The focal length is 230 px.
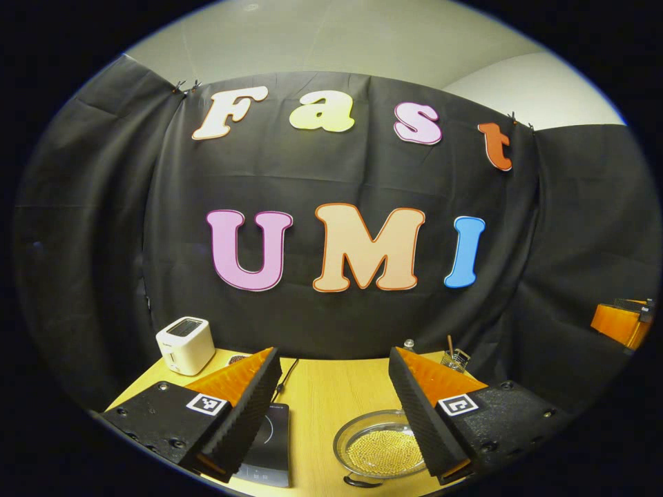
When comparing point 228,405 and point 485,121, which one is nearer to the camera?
point 228,405

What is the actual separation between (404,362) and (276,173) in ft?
2.237

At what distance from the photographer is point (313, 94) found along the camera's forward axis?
637mm

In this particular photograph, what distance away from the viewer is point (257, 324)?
2.298ft

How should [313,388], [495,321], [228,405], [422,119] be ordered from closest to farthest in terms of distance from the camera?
[228,405]
[313,388]
[422,119]
[495,321]

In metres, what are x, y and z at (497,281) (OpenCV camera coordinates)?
(0.667, 0.146, 0.696)

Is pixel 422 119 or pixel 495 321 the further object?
pixel 495 321

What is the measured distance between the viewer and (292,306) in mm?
697

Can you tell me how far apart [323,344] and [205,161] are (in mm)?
863

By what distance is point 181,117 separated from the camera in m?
0.635

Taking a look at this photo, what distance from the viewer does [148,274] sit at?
2.206 feet

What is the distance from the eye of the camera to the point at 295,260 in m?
0.677

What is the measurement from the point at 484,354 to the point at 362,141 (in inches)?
45.20

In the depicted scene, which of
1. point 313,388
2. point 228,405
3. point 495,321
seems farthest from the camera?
point 495,321

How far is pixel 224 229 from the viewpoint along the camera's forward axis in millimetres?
673

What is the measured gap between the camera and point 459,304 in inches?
28.06

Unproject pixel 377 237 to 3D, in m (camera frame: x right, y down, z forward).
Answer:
(0.141, -0.040, 0.666)

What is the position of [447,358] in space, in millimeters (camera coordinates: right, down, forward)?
(451, 488, 676)

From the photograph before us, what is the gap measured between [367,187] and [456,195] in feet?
1.063

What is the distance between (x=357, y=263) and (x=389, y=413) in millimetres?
509

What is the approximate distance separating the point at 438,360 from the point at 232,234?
0.928 meters

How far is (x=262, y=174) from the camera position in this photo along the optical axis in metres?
0.656

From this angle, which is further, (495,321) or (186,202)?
(495,321)
